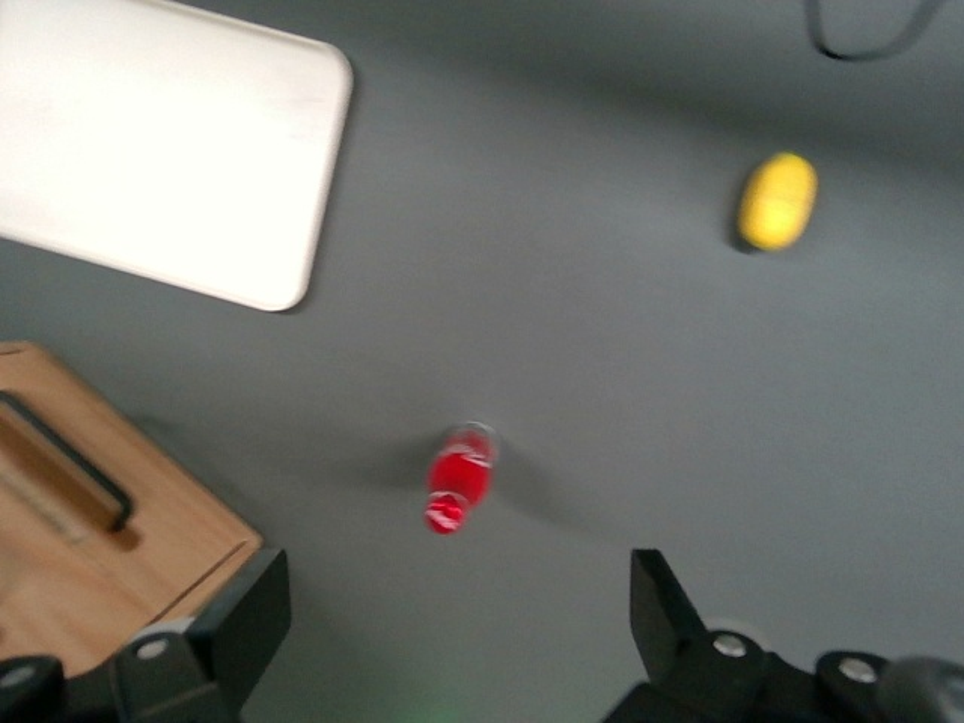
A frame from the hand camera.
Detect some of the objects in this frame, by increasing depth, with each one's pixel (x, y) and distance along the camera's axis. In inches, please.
red soda bottle: [460, 475], 19.4 in
wooden box: [104, 538], 20.1 in
yellow oval object: [777, 199], 20.7 in
white tray: [173, 143], 23.3 in

